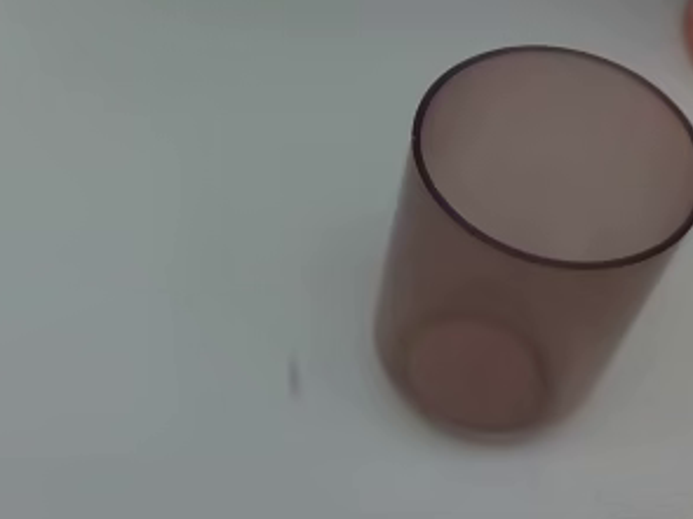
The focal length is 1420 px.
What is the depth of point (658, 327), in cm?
42.8
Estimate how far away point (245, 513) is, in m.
0.391
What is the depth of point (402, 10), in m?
0.505
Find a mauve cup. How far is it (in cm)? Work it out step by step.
Location: (553, 191)
Edge pixels: (410, 400), (617, 67)
Size in the image = √((617 - 410)² + (400 - 67)²) = 392 px
Real size ≈ 10.5 cm
Depth = focal length × real size / size in the image = 1420 × 10.5 / 392 = 38.0 cm
